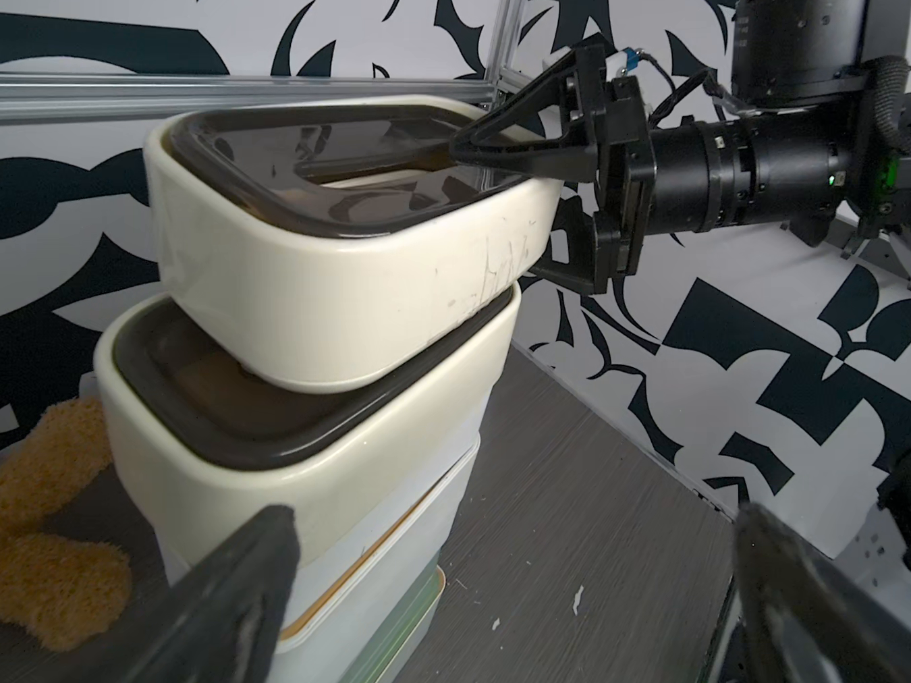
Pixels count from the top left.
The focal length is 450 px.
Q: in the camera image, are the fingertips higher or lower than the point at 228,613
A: In the camera image, the fingertips appear higher than the point at 228,613.
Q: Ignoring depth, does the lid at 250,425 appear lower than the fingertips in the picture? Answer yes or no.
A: No.
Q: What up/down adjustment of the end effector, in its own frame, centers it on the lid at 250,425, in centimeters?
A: It's 2.7 centimeters down in the gripper's frame.
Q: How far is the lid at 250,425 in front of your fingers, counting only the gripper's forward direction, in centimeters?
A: 5.7 centimeters or so.
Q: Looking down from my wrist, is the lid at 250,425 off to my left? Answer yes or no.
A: Yes.
